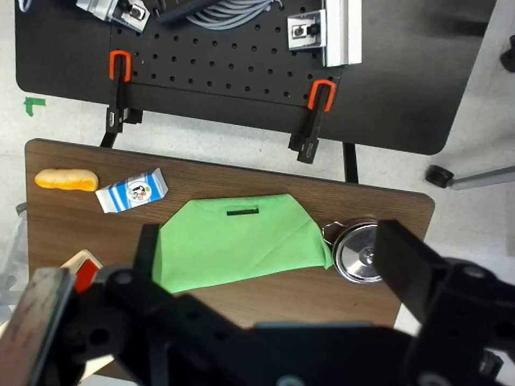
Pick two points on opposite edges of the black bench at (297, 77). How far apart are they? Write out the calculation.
Physical span ≈ 60.9 cm
Endpoints: (16, 77), (468, 77)
Apparent span = 468 − 16 = 452 px
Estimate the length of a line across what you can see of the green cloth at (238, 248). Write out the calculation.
Physical span ≈ 13.8 cm
Endpoints: (230, 198), (243, 279)
Apparent span = √((243 − 230)² + (279 − 198)²) = 82 px
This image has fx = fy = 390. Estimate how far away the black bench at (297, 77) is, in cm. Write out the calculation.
Distance from the camera = focal length × physical span ÷ apparent span = 390 × 60.9 ÷ 452 = 52.5 cm
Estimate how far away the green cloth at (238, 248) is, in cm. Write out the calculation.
Distance from the camera = focal length × physical span ÷ apparent span = 390 × 13.8 ÷ 82 = 65.6 cm
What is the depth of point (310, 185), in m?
0.585
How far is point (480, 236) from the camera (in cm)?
125.9
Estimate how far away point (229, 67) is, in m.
0.524
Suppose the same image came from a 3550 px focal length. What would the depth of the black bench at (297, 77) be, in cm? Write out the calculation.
Distance from the camera = focal length × physical span ÷ apparent span = 3550 × 60.9 ÷ 452 = 478.3 cm
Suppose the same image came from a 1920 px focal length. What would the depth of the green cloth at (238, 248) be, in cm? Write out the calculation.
Distance from the camera = focal length × physical span ÷ apparent span = 1920 × 13.8 ÷ 82 = 323.1 cm
